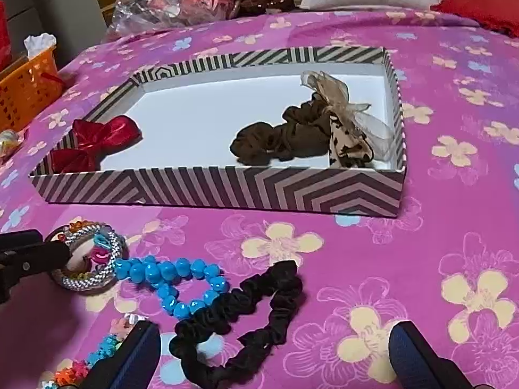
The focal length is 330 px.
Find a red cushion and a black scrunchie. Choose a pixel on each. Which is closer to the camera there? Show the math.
Red cushion: pixel (498, 3), depth: about 45.7 cm
Black scrunchie: pixel (279, 281), depth: about 15.8 cm
Comparison: 15.8 < 45.7
Closer to the camera: black scrunchie
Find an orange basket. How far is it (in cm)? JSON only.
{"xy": [25, 92], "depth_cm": 48.9}
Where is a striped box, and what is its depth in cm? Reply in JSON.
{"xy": [320, 190], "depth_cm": 18.7}
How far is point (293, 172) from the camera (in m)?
0.18
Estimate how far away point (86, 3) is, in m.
1.11
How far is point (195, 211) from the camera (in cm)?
22.7
